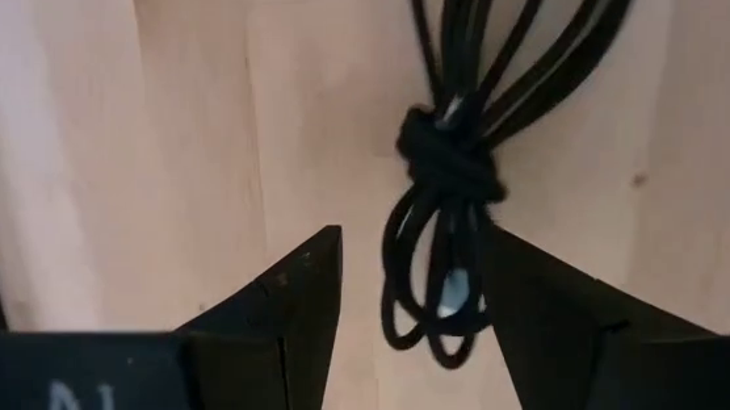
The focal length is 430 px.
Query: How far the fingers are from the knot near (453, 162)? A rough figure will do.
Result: 3 cm, roughly.
